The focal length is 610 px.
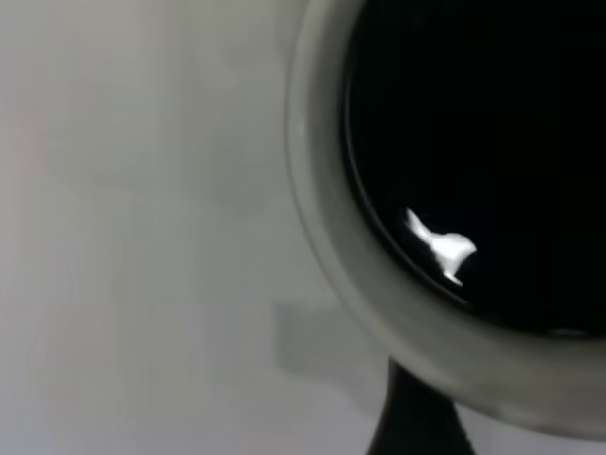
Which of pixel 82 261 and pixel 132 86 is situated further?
pixel 82 261

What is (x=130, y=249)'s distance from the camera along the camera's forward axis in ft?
0.716

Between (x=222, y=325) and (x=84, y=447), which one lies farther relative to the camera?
(x=84, y=447)

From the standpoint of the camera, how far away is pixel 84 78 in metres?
0.202

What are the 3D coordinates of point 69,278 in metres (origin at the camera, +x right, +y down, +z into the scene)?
(-0.086, 0.019, 0.228)

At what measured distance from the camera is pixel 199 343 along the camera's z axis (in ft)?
0.731

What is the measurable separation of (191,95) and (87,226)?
0.063m

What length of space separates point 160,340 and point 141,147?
0.235 ft

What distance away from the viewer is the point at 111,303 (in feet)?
0.744

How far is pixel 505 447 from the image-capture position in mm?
211

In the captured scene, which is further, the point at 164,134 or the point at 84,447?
the point at 84,447

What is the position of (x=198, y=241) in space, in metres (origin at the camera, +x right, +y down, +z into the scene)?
(-0.036, 0.005, 0.211)

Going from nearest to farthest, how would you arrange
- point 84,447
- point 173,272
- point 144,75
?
point 144,75 < point 173,272 < point 84,447

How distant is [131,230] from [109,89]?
4.8cm

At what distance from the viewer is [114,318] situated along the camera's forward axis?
22.8cm

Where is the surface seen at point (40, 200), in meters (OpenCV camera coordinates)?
(-0.093, -0.010, 0.220)

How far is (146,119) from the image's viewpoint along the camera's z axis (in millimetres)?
201

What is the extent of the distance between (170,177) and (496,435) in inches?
5.56

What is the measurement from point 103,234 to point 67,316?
3.8 cm

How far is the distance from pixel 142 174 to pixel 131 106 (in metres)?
0.023

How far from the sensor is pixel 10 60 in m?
0.205

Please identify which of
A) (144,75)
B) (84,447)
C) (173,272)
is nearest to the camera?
(144,75)

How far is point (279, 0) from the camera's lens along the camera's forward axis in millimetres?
179
